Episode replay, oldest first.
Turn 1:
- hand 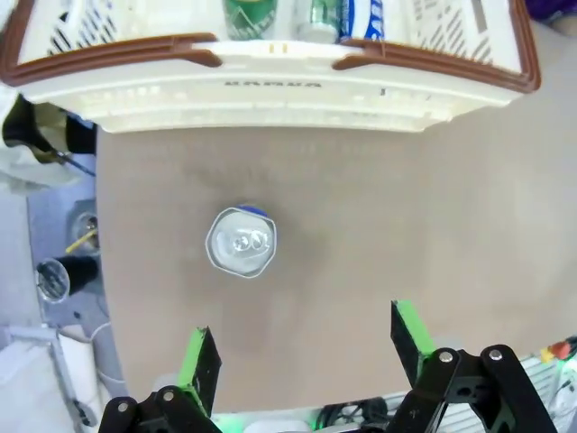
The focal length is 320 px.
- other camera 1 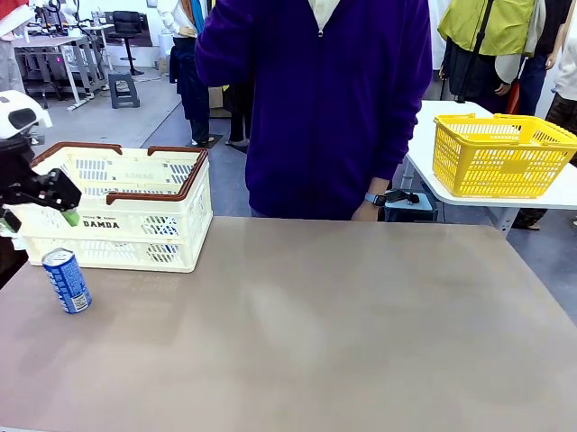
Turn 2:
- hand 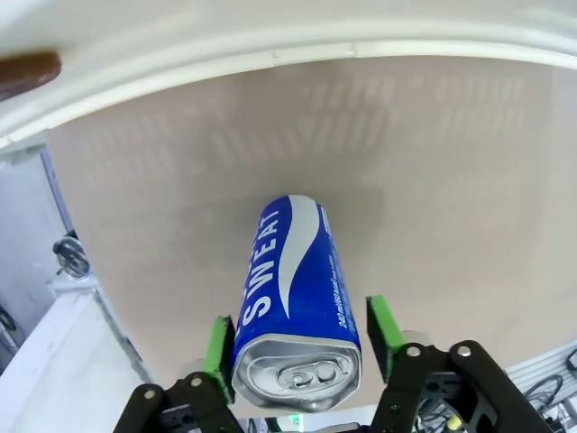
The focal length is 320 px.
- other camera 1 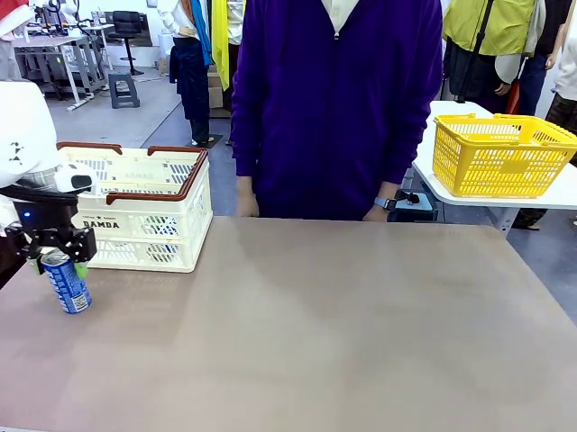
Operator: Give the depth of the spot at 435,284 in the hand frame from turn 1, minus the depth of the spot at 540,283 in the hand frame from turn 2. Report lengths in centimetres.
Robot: 13.0cm
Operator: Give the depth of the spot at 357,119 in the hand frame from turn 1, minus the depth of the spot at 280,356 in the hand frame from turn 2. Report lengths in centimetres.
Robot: 21.7cm
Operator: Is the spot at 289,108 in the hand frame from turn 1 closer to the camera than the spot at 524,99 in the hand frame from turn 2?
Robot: no
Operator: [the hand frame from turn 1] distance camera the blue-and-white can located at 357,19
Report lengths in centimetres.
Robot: 29.7cm
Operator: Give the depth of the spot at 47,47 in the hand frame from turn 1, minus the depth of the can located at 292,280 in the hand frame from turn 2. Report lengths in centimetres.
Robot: 3.1cm
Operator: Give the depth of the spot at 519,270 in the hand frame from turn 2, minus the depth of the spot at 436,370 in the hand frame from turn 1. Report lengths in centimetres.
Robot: 17.5cm
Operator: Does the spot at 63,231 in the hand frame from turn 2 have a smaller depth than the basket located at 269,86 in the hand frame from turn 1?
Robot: no
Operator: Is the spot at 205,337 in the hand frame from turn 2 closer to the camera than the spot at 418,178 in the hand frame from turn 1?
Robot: yes
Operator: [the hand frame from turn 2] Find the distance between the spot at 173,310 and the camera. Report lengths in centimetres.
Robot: 27.5cm
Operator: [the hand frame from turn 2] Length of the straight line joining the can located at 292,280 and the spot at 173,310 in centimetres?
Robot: 18.7cm
